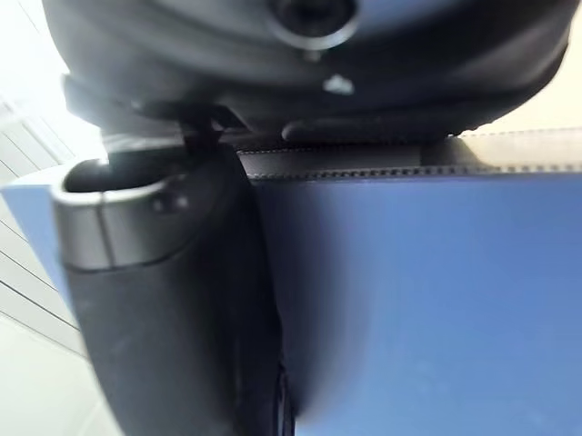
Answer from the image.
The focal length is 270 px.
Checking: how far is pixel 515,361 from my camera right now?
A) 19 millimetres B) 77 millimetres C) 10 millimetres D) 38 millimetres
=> B
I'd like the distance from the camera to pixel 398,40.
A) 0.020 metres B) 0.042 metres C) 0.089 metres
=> B
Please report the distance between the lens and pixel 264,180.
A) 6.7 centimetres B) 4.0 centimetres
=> A
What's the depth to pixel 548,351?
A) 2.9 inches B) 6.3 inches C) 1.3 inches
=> A
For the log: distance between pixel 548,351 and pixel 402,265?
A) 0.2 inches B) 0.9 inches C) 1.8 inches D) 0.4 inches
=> C
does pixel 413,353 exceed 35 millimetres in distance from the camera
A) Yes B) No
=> A
